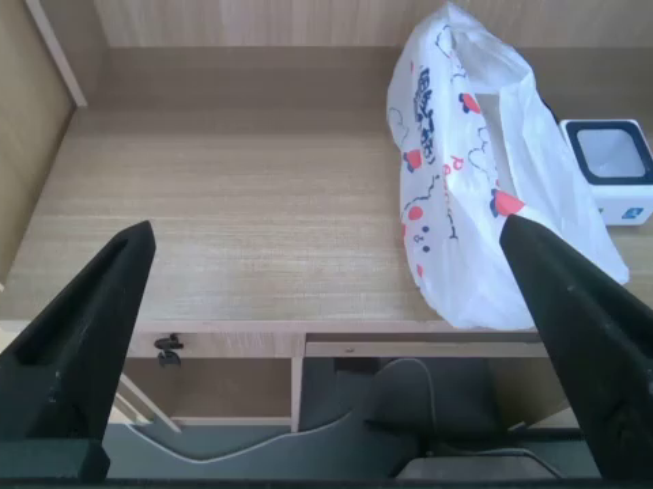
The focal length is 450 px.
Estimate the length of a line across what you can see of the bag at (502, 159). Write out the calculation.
Actual size ≈ 15.7 cm
Edge pixels: (400, 209), (559, 132)
Size in the image = √((559 - 400)² + (209 - 132)²) = 177 px
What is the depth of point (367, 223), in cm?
45.3
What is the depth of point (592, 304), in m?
0.090
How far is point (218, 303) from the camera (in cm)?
39.9
